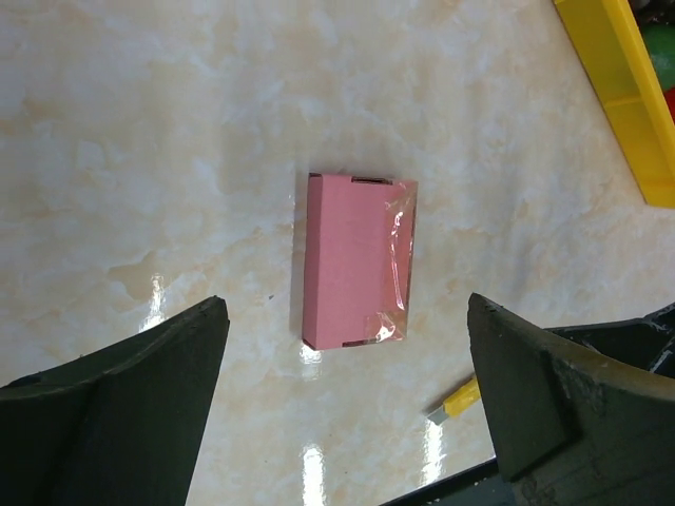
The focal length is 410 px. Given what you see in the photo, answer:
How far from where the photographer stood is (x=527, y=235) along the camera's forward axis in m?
0.425

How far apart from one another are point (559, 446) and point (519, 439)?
21mm

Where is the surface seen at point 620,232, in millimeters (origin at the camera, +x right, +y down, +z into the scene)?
(340, -26, 500)

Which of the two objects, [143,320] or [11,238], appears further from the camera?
[143,320]

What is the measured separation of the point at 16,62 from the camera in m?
0.219

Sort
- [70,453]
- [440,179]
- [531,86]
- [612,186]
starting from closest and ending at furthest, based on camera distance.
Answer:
[70,453] < [440,179] < [531,86] < [612,186]

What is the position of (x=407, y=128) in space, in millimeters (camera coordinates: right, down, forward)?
(53, -103, 338)

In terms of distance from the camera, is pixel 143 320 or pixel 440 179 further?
pixel 440 179

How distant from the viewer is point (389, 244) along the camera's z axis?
316 mm

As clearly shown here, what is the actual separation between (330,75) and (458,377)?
304mm

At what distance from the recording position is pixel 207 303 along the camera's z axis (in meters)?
0.132

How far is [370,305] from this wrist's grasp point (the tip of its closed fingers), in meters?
0.170

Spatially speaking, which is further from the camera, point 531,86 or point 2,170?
point 531,86

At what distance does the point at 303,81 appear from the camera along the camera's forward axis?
0.292 metres

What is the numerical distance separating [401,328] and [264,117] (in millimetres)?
191

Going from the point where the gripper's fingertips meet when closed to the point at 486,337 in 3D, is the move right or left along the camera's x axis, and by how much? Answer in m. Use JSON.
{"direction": "right", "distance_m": 0.043}

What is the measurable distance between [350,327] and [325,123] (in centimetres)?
15.3

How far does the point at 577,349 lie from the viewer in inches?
3.74

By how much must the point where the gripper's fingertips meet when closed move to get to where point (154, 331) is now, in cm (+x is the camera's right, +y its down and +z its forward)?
(-5.0, 0.1, -4.3)

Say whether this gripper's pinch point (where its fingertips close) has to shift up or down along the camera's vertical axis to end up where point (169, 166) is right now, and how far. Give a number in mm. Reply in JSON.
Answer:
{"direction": "up", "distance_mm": 75}

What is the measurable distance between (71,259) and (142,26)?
146mm

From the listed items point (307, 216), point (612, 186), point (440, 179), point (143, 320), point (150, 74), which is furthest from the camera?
point (612, 186)

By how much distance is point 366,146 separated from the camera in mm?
324

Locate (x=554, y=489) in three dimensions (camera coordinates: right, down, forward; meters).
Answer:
(0.045, 0.050, 0.086)

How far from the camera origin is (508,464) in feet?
0.359

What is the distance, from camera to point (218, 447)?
1.007 ft
